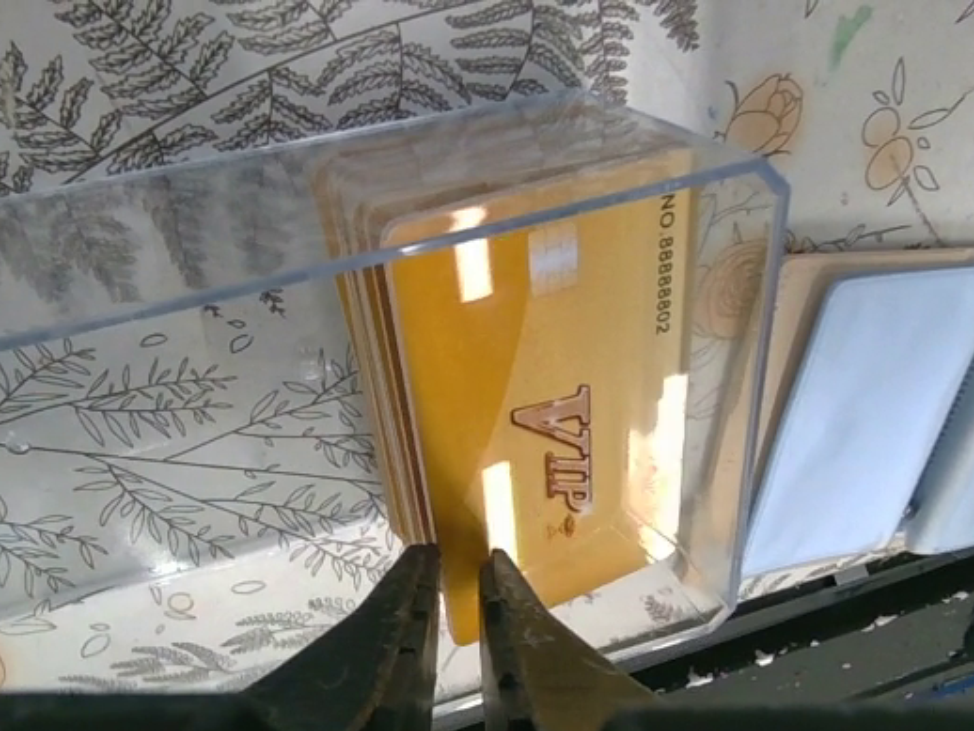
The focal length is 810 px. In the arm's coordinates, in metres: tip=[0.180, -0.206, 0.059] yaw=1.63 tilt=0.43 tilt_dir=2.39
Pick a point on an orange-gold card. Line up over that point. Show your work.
Orange-gold card: pixel (538, 314)
Spot straight below the gripper: (456, 561)
Offset right in the image: about 0.014 m
Offset up in the image: about 0.046 m
Image right, in the arm's axes = (cos(yaw), sin(yaw)) = (cos(1.63), sin(1.63)) = (-0.059, 0.998)
Image up, in the arm's axes = (-sin(yaw), cos(yaw)) = (-0.998, -0.059)
Move = offset right * image right + offset up * image up = 0.014 * (-0.059, 0.998) + 0.046 * (-0.998, -0.059) = (-0.047, 0.011) m
Goal = tip + move = (0.180, -0.206) + (-0.047, 0.011) = (0.133, -0.195) m
Distance to move = sqrt((-0.047)^2 + 0.011^2) = 0.048 m
Already lined up (within 0.02 m)? 0.048 >= 0.02, so no
